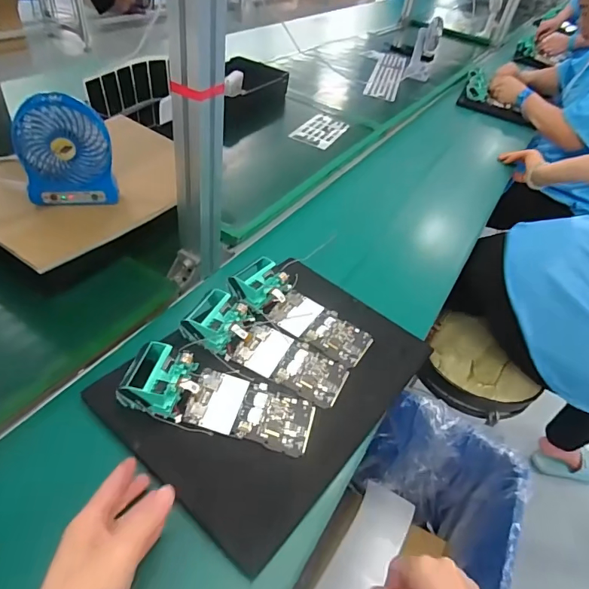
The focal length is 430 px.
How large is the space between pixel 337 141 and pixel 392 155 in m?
0.128

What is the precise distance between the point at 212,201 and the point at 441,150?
72.3 centimetres

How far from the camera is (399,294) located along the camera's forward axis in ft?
2.112

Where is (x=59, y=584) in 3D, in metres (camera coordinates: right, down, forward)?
(-0.143, 0.176, 0.262)

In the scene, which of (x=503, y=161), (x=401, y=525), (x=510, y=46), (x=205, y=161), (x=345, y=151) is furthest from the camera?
(x=510, y=46)

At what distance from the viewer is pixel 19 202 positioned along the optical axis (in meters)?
0.548

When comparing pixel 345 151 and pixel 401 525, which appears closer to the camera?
pixel 401 525

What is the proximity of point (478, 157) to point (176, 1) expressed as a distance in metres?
0.876

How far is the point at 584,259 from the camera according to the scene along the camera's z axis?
72.6cm

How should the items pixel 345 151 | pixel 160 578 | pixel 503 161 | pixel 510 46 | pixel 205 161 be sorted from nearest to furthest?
1. pixel 160 578
2. pixel 205 161
3. pixel 345 151
4. pixel 503 161
5. pixel 510 46

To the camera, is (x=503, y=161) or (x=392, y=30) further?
(x=392, y=30)

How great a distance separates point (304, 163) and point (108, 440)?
0.622 m

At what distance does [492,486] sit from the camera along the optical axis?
0.664 metres

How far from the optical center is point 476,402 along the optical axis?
88.6 centimetres

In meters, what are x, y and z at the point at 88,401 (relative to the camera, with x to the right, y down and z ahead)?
(-0.214, 0.112, 0.447)

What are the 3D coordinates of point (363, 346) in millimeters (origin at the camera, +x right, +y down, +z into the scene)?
(88, 66, 546)

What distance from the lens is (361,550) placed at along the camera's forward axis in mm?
717

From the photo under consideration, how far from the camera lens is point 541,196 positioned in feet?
4.293

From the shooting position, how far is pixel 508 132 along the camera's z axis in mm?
1194

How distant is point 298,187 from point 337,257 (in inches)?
7.56

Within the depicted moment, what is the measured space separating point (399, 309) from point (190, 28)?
42.7 centimetres

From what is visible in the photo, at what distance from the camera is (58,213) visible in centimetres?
55.6

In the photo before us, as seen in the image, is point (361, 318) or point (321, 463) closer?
point (321, 463)
